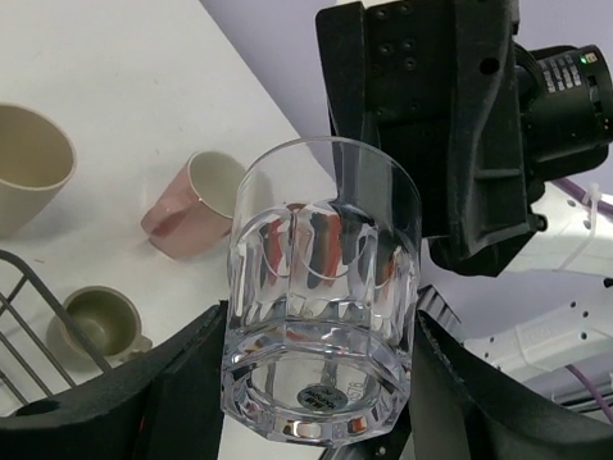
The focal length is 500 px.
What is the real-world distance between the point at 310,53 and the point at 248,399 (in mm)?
808

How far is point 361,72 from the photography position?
196 mm

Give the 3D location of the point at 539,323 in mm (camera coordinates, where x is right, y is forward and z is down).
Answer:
(261, 540, 105)

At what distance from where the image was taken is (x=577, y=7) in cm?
64.8

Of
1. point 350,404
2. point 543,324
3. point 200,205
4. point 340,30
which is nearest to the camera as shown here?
point 350,404

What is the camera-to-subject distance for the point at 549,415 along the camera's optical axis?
0.228 feet

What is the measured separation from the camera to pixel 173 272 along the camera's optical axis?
21.92 inches

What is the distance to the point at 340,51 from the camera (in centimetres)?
20.2

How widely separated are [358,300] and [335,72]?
113 mm

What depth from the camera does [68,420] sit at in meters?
0.066

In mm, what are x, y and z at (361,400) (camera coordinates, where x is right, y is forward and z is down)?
(13, 119, 42)

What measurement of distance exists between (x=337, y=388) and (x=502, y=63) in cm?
12.7

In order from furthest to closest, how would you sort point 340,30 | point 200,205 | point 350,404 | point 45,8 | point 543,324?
point 45,8 → point 543,324 → point 200,205 → point 340,30 → point 350,404

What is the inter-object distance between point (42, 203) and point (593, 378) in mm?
852

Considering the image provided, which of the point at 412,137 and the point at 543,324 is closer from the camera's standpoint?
the point at 412,137

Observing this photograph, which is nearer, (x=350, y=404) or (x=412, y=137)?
(x=350, y=404)

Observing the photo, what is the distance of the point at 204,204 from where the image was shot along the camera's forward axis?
19.02 inches

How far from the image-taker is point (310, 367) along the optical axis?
113 mm

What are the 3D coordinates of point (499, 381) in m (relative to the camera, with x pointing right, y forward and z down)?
(0.035, 0.088, 0.028)

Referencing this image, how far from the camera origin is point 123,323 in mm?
458

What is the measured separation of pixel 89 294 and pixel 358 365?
1.242ft

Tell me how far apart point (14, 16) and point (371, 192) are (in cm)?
60.7

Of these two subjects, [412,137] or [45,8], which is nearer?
[412,137]
